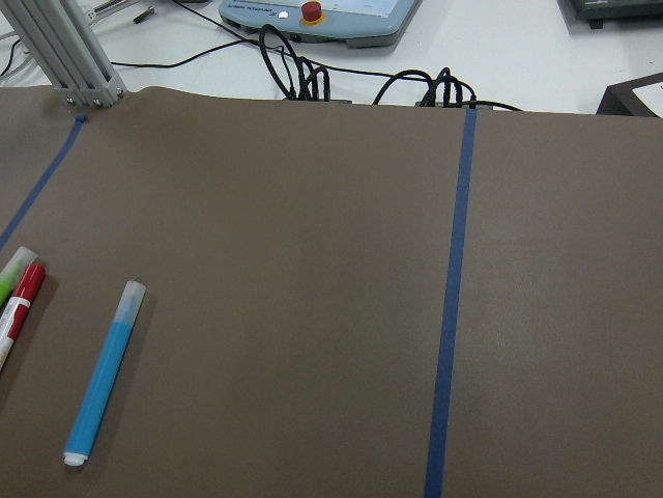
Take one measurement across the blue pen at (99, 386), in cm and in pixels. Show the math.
Physical size ≈ 13.5 cm
Edge pixels: (73, 465), (135, 281)
Size in pixels = sqrt((135 - 73)^2 + (465 - 281)^2) = 194 px
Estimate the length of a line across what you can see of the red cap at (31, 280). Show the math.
Physical size ≈ 3.0 cm
Edge pixels: (23, 297), (39, 264)
Size in pixels = sqrt((39 - 23)^2 + (297 - 264)^2) = 37 px
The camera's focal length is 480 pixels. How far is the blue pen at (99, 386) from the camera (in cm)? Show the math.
Distance from the camera = focal length * physical size / size in pixels = 480 * 13.5 / 194 = 33.4 cm
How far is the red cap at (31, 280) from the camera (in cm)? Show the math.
Distance from the camera = focal length * physical size / size in pixels = 480 * 3.0 / 37 = 38.9 cm
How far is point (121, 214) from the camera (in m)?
0.436
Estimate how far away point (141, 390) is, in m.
0.340
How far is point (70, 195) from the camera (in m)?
0.458
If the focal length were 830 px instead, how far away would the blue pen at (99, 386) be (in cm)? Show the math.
Distance from the camera = focal length * physical size / size in pixels = 830 * 13.5 / 194 = 57.8 cm
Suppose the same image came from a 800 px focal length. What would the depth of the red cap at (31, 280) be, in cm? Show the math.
Distance from the camera = focal length * physical size / size in pixels = 800 * 3.0 / 37 = 64.9 cm
